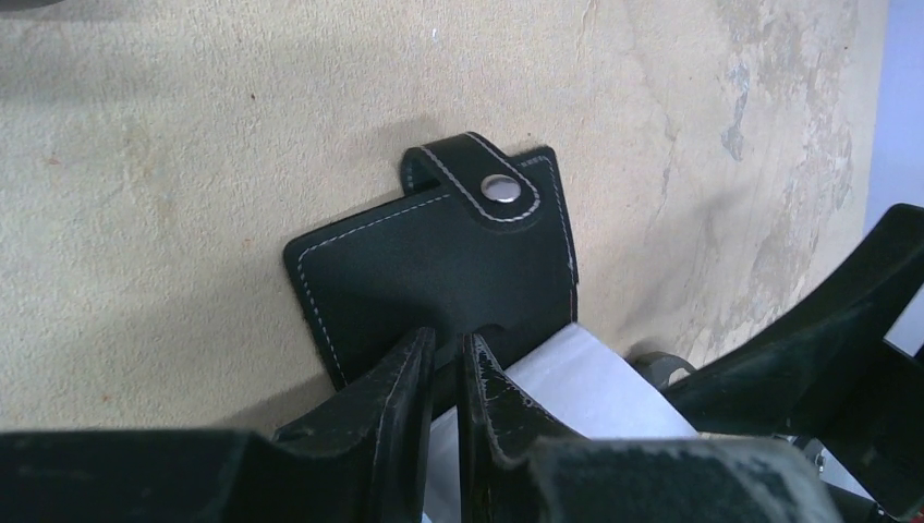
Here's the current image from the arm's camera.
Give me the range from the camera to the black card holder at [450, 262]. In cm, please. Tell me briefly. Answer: Somewhere near 15.2 centimetres.
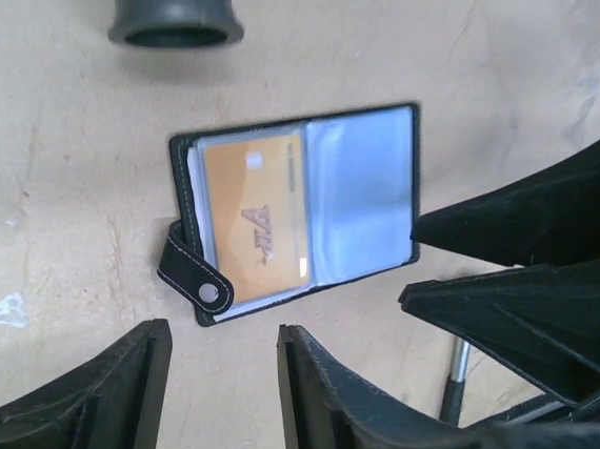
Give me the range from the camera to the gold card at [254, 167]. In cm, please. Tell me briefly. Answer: Somewhere near 23.4 centimetres.
